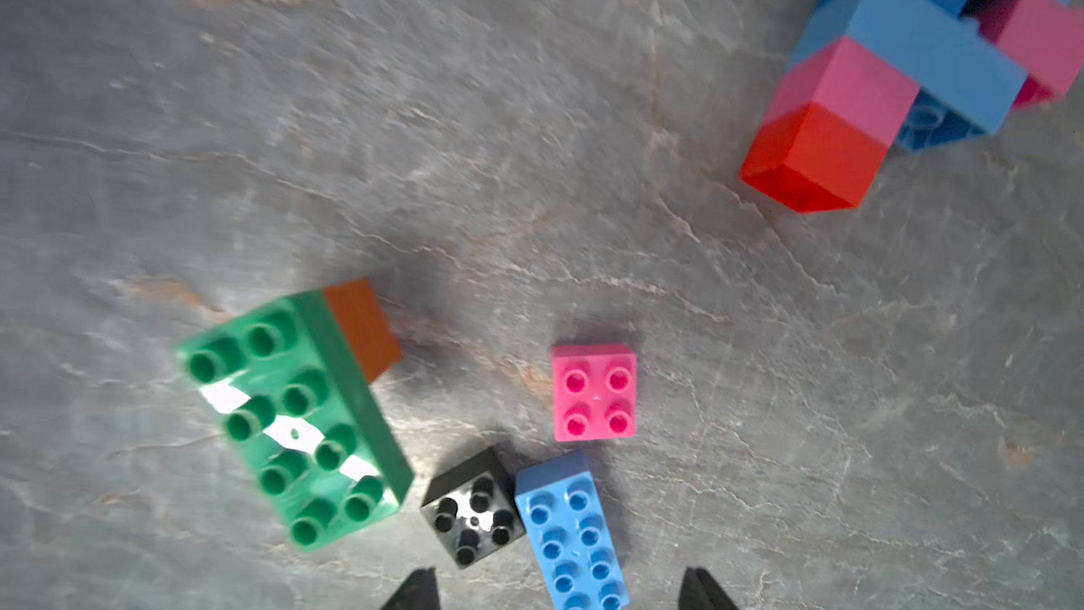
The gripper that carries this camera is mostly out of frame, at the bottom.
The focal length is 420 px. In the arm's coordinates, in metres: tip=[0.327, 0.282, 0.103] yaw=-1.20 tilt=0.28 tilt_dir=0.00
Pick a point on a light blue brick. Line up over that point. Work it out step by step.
Light blue brick: pixel (558, 502)
Spot straight below the gripper: (536, 436)
Error right in the picture ≈ 0.008 m
Error up in the picture ≈ -0.019 m
Picture right, in the arm's axes = (cos(yaw), sin(yaw)) = (cos(-1.20), sin(-1.20)) = (0.362, -0.932)
Picture up, in the arm's axes = (-sin(yaw), cos(yaw)) = (0.932, 0.362)
Move = error right × picture right + error up × picture up = 0.008 × (0.362, -0.932) + (-0.019) × (0.932, 0.362) = (-0.015, -0.014) m
Goal = tip + move = (0.327, 0.282) + (-0.015, -0.014) = (0.312, 0.268) m
Length of the move = √((-0.015)² + (-0.014)²) = 0.021 m
Lined up to begin with (within 0.02 m)? 0.021 ≥ 0.02, so no
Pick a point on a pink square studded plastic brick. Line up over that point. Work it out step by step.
Pink square studded plastic brick: pixel (591, 371)
Spot straight below the gripper: (536, 436)
Error right in the picture ≈ 0.020 m
Error up in the picture ≈ 0.032 m
Picture right, in the arm's axes = (cos(yaw), sin(yaw)) = (cos(-1.20), sin(-1.20)) = (0.362, -0.932)
Picture up, in the arm's axes = (-sin(yaw), cos(yaw)) = (0.932, 0.362)
Move = error right × picture right + error up × picture up = 0.020 × (0.362, -0.932) + 0.032 × (0.932, 0.362) = (0.037, -0.007) m
Goal = tip + move = (0.327, 0.282) + (0.037, -0.007) = (0.364, 0.275) m
Length of the move = √(0.037² + (-0.007)²) = 0.038 m
Lined up to begin with (within 0.02 m)? 0.038 ≥ 0.02, so no
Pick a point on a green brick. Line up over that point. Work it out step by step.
Green brick: pixel (273, 365)
Spot straight below the gripper: (536, 436)
Error right in the picture ≈ -0.071 m
Error up in the picture ≈ 0.044 m
Picture right, in the arm's axes = (cos(yaw), sin(yaw)) = (cos(-1.20), sin(-1.20)) = (0.362, -0.932)
Picture up, in the arm's axes = (-sin(yaw), cos(yaw)) = (0.932, 0.362)
Move = error right × picture right + error up × picture up = -0.071 × (0.362, -0.932) + 0.044 × (0.932, 0.362) = (0.015, 0.082) m
Goal = tip + move = (0.327, 0.282) + (0.015, 0.082) = (0.342, 0.364) m
Length of the move = √(0.015² + 0.082²) = 0.083 m
Lined up to begin with (within 0.02 m)? 0.083 ≥ 0.02, so no
